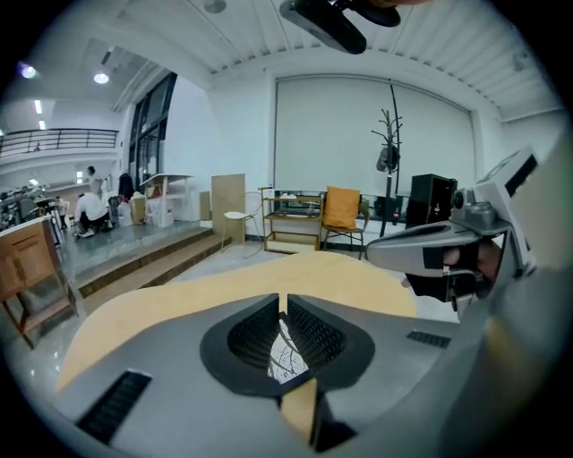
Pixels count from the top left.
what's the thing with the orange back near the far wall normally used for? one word Sitting
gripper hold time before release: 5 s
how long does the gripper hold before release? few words 5 s
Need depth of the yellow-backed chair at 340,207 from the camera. Estimated at 4.8 ft.
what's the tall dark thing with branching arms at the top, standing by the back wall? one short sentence It's a coat rack.
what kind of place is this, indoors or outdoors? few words Indoors, a large white-walled room
